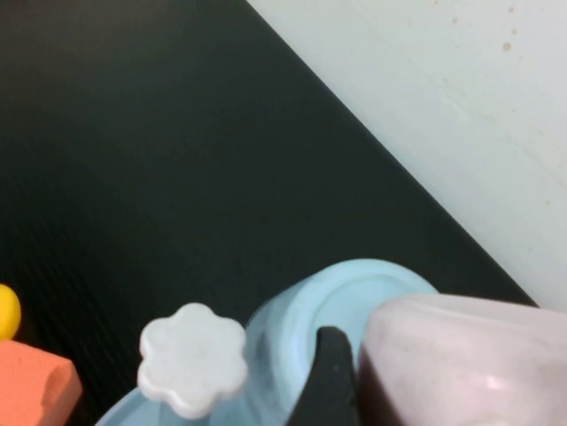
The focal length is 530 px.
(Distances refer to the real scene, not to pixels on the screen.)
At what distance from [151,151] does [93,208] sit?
5.6 cm

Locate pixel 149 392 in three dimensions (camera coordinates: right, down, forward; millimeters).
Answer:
(-38, 52, 160)

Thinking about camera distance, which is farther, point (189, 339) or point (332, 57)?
point (332, 57)

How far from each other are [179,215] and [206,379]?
6.35 inches

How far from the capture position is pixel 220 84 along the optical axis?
0.394 meters

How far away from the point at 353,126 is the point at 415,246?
10.6 cm

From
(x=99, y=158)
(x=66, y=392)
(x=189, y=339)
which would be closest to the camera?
(x=189, y=339)

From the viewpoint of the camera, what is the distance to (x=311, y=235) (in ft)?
1.061

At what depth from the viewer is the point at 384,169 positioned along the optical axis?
1.201 feet

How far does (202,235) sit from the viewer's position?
308mm

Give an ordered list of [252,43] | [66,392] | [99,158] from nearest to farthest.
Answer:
1. [66,392]
2. [99,158]
3. [252,43]

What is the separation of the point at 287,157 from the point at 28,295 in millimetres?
178

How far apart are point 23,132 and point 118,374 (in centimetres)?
16.9

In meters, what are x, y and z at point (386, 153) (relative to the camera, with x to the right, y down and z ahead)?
(0.077, -0.046, 0.375)

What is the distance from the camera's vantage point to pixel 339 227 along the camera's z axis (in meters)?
0.331

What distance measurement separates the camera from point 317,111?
1.288ft

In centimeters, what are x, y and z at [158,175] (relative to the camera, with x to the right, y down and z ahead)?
(-7.3, -2.7, 33.0)

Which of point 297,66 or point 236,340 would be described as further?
point 297,66

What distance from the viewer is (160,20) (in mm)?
429

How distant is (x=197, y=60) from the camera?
40.6 cm

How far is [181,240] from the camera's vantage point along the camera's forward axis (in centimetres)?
30.3

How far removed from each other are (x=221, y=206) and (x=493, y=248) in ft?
0.547

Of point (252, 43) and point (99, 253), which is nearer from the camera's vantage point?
point (99, 253)
